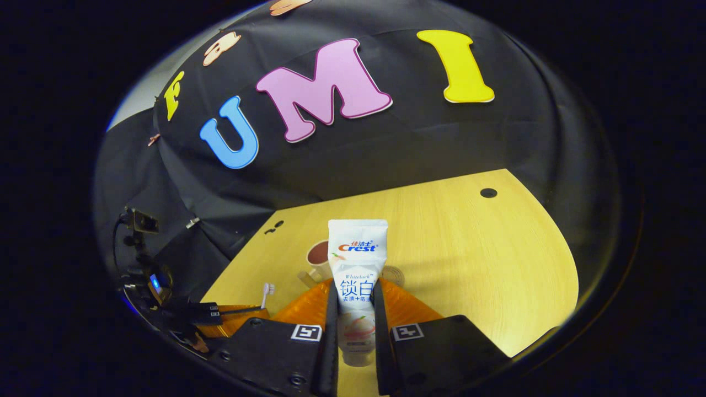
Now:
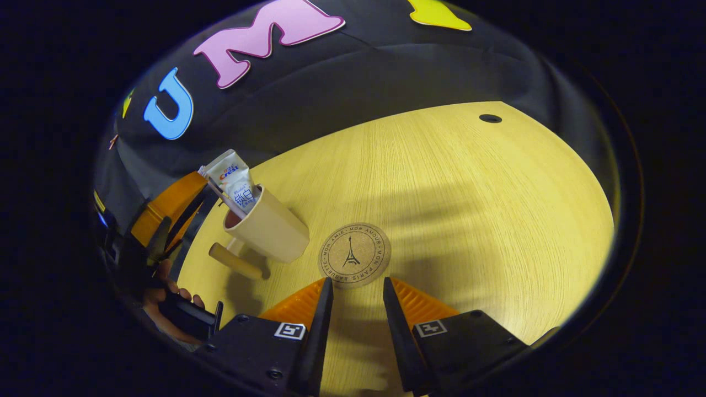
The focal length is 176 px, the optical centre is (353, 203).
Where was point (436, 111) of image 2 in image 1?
[449, 184]
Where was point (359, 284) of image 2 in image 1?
hidden
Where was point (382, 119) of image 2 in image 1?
[409, 187]
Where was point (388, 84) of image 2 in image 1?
[417, 162]
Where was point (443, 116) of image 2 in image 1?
[454, 190]
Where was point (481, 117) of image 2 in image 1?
[481, 191]
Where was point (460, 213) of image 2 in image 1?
[444, 266]
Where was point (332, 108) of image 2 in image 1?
[373, 175]
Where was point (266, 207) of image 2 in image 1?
hidden
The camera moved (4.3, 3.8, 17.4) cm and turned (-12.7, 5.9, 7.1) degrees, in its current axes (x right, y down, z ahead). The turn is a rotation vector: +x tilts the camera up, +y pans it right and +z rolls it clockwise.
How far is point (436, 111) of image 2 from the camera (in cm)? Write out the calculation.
Match in image 1: (449, 184)
Lens distortion: too large to triangulate
Depth ≈ 36.3 cm
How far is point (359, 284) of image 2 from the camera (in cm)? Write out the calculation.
Match in image 1: hidden, so can't triangulate
Depth ≈ 16.6 cm
